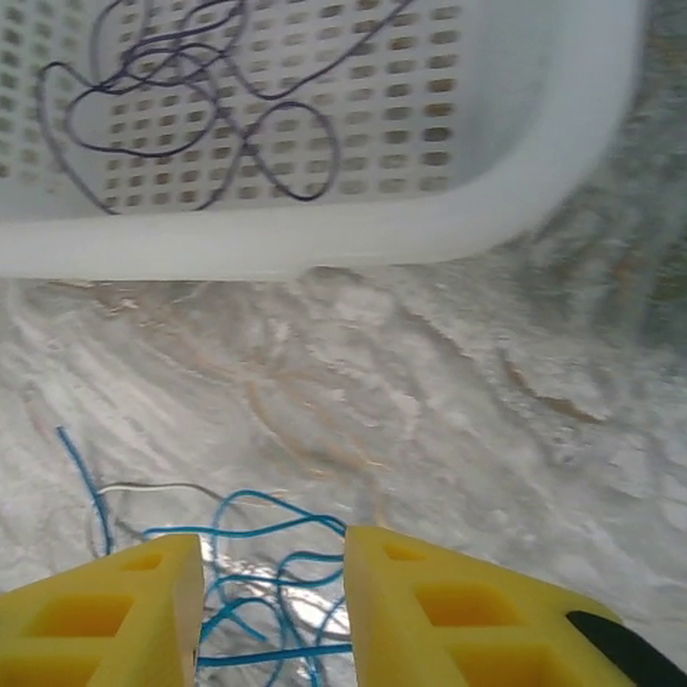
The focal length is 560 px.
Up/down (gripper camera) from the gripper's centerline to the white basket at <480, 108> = up
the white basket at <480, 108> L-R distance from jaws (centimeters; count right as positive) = +8
